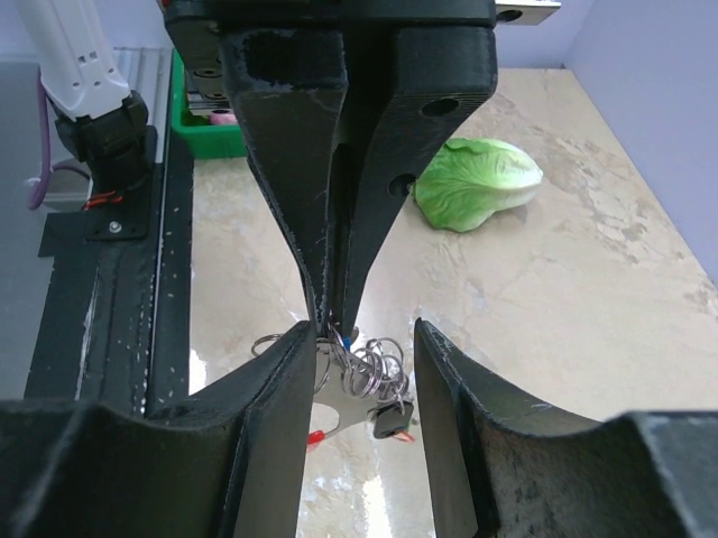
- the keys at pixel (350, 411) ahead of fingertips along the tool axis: 0.7cm.
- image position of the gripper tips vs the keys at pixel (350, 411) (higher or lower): Higher.
